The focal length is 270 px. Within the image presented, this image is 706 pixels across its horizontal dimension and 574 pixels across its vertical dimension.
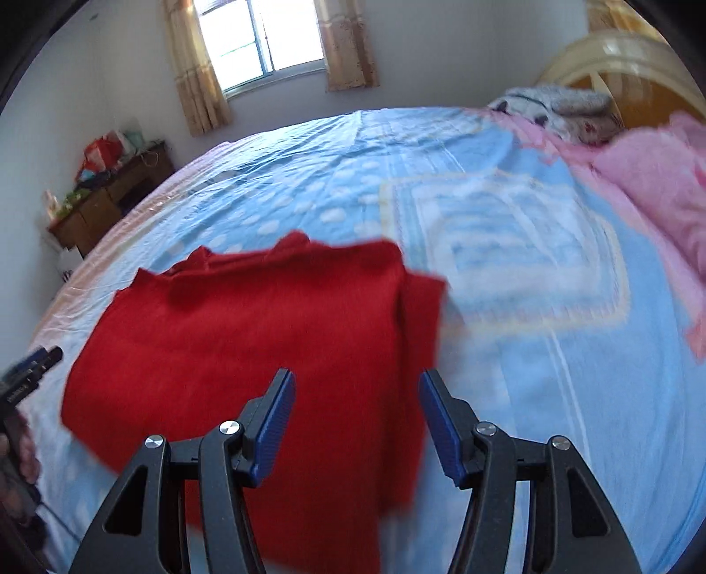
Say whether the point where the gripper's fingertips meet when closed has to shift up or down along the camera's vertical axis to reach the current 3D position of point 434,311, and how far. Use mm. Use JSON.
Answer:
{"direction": "up", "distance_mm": 32}

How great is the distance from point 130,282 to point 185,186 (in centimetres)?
46.9

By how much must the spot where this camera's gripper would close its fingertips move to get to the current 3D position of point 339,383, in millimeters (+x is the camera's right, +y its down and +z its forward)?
(-10, 7, 16)

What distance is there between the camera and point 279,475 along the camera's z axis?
0.12 metres

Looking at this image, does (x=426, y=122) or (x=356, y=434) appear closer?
(x=356, y=434)

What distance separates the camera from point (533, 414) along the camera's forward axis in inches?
5.12

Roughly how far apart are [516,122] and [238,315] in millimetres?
980

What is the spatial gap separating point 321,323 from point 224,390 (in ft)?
0.27

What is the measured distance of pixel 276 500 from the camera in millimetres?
110

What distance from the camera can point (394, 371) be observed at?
0.14m

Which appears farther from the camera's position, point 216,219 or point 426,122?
point 426,122

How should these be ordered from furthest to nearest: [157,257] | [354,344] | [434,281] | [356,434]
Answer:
[157,257]
[434,281]
[354,344]
[356,434]

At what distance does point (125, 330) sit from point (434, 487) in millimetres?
327

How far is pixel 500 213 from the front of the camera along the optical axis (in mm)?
275

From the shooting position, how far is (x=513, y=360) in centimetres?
15.9

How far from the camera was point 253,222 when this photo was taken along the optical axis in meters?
0.35

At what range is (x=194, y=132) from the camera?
1553 mm

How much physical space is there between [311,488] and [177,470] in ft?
0.23

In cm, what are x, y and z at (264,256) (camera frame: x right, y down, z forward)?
(-9.4, -4.9, 26.5)

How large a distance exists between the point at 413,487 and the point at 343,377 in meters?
0.07

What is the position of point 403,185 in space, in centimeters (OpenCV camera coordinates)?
(6.7, -16.5, 34.8)

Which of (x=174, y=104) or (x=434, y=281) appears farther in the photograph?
(x=174, y=104)

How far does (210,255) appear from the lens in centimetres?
30.9

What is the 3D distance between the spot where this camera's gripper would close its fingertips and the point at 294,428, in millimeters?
46

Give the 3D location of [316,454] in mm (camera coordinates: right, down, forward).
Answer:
(-20, 76, 121)

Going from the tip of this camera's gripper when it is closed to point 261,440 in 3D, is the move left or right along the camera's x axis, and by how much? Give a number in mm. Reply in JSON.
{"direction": "left", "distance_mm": 31}

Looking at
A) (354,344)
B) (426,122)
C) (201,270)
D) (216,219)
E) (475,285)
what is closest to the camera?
(354,344)
